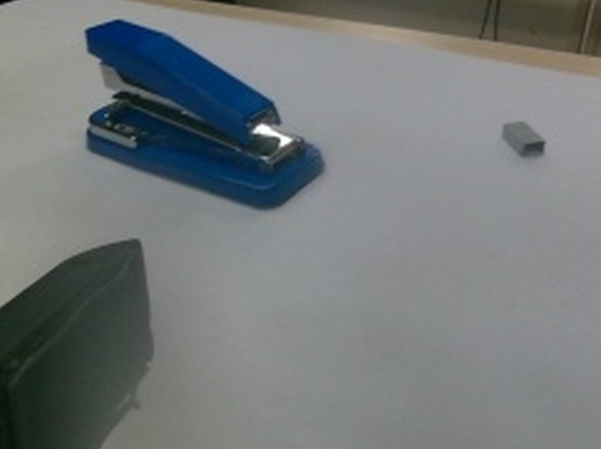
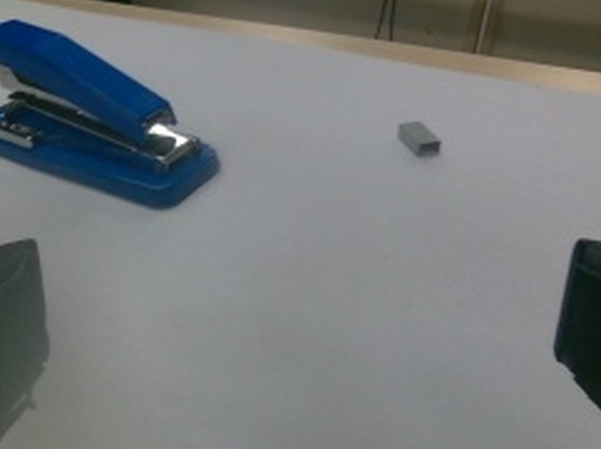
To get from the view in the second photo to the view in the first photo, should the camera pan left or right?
left
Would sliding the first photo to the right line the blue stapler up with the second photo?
no
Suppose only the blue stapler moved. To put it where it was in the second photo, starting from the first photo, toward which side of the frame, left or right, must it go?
left
